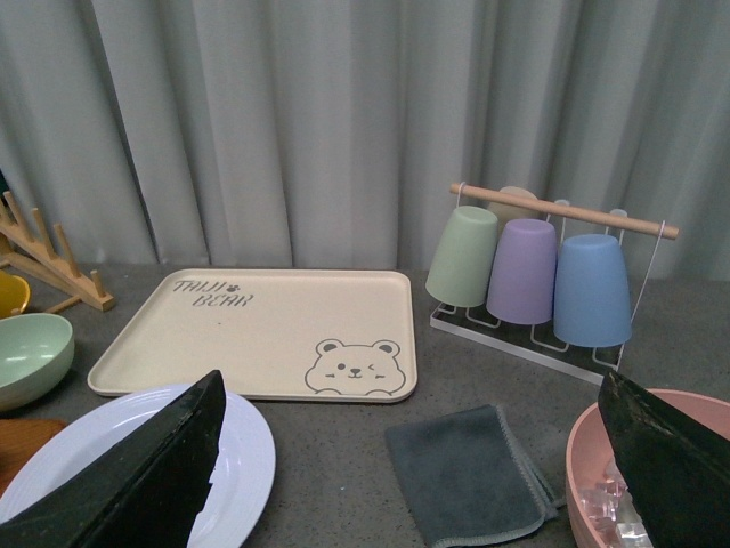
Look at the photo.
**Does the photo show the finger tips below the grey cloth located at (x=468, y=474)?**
No

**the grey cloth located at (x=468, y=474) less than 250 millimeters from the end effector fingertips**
No

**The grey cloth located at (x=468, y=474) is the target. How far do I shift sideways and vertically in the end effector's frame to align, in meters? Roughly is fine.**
Right: 0.08 meters; down: 0.29 meters

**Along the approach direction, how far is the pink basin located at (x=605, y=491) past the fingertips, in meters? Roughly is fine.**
0.15 meters

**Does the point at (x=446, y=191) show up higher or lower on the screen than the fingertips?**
Higher

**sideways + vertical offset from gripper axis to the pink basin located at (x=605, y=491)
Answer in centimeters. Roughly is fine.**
Right: 18 centimeters; down: 26 centimeters

